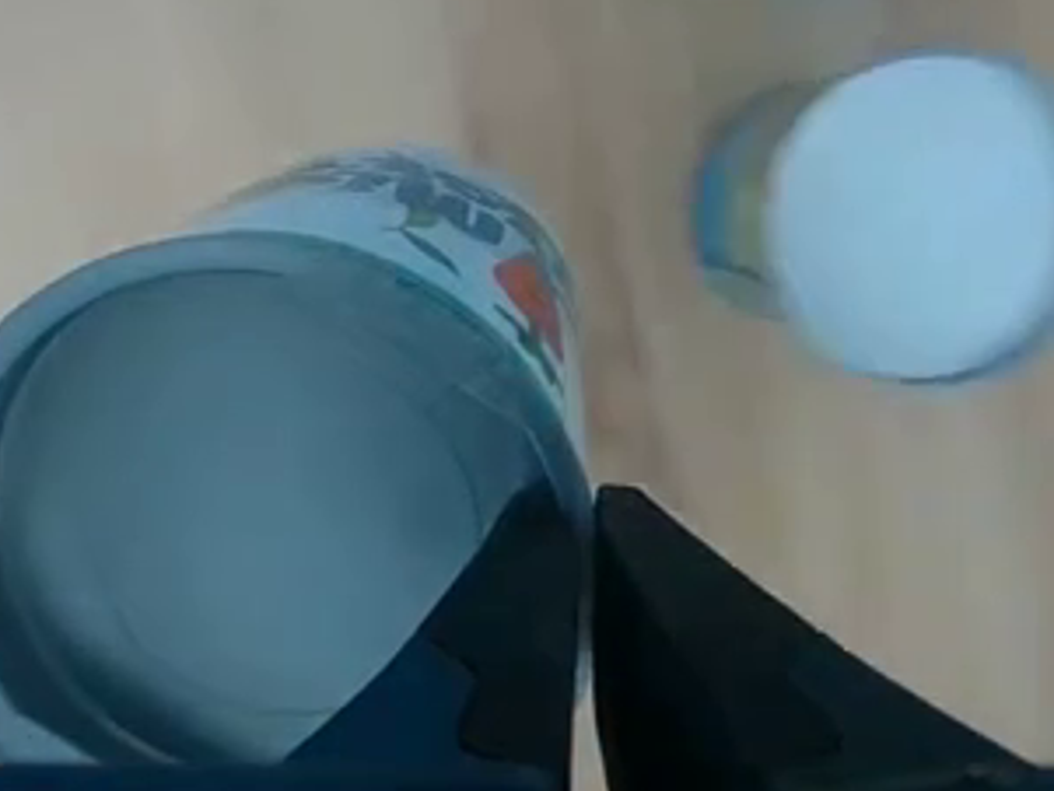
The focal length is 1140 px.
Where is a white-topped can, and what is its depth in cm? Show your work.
Pixel: (898, 187)
Edge pixels: (901, 57), (901, 379)
Span in pixels = 379 - 57 = 322 px
Physical span ~ 6.4 cm
Distance from the camera = focal length * physical span / span in pixels = 1140 * 6.4 / 322 = 22.7 cm
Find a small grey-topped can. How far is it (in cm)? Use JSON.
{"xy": [253, 418], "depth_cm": 11.6}
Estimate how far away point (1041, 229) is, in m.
0.226
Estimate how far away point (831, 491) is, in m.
0.334
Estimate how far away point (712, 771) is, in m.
0.064
